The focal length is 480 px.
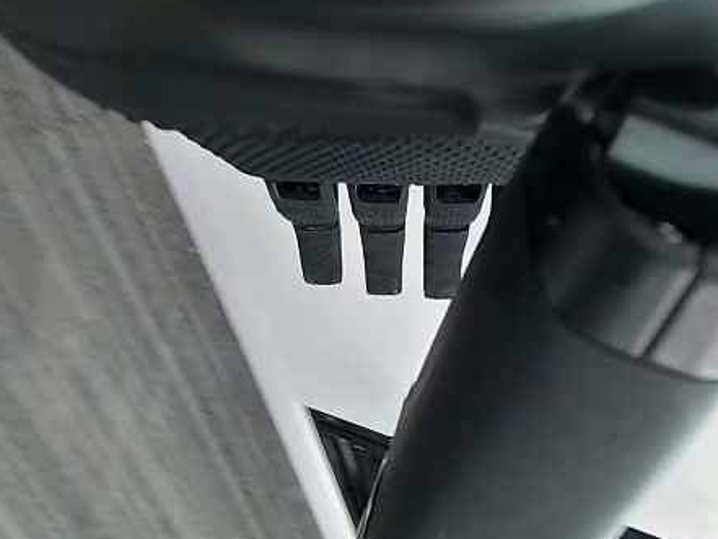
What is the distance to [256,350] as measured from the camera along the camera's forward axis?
0.737 meters

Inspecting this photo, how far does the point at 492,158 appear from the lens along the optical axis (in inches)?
3.32

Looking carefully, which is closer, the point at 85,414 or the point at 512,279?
the point at 512,279

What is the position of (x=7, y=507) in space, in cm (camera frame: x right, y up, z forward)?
(-40.5, -27.7, 58.3)

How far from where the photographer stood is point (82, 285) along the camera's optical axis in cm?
64.1

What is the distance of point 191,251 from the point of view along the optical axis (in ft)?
2.388

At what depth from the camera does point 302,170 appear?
9.5cm

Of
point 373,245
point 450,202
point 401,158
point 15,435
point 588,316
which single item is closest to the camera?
point 588,316

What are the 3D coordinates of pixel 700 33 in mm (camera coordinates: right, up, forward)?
(28, 19, 39)

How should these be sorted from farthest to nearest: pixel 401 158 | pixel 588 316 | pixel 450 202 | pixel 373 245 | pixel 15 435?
pixel 15 435
pixel 373 245
pixel 450 202
pixel 401 158
pixel 588 316

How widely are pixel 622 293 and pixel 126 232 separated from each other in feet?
2.334

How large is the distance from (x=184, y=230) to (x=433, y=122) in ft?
2.333

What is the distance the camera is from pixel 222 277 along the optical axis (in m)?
0.716

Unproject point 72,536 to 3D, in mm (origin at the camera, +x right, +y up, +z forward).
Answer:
(-361, -339, 625)

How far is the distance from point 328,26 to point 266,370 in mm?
738

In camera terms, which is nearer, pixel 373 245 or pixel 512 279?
pixel 512 279

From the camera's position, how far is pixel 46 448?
24.08 inches

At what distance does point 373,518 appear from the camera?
62 mm

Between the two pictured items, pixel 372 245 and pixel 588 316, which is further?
pixel 372 245

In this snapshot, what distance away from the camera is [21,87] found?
604 millimetres

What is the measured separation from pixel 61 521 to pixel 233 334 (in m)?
0.316

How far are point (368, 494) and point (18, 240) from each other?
524 millimetres
